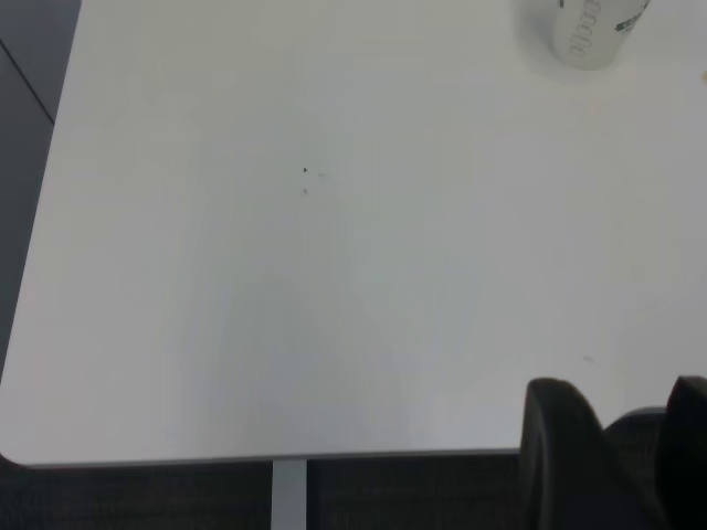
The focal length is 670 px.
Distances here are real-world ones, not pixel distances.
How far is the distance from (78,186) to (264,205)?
156mm

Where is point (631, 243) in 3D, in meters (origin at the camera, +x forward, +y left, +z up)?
(0.532, -0.211, 0.023)

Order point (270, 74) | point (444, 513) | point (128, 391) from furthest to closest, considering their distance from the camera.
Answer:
1. point (444, 513)
2. point (270, 74)
3. point (128, 391)

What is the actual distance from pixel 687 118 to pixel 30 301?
0.555 m

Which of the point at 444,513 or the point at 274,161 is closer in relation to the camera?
the point at 274,161

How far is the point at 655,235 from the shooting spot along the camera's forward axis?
0.534 metres

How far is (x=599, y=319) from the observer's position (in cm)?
50.5

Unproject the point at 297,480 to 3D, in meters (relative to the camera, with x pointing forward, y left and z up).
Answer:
(1.274, 0.119, -0.391)

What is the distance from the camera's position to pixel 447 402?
48.2 cm

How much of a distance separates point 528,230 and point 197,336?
0.270m

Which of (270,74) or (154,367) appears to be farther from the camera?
(270,74)

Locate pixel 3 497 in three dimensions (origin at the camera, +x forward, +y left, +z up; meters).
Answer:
(1.307, 0.684, -0.431)

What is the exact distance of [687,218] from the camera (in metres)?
0.539

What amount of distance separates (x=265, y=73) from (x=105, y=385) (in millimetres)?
305

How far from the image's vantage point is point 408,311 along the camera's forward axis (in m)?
0.512

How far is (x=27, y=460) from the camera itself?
47.1cm

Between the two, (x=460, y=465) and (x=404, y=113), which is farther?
(x=460, y=465)

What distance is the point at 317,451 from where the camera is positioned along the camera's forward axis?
0.470 metres

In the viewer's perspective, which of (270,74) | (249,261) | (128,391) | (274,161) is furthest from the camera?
(270,74)

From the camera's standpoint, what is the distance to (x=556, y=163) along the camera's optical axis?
1.851 ft

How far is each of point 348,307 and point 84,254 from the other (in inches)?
8.44

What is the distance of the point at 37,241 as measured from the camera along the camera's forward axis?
21.45 inches

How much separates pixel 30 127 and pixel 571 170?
0.852 meters
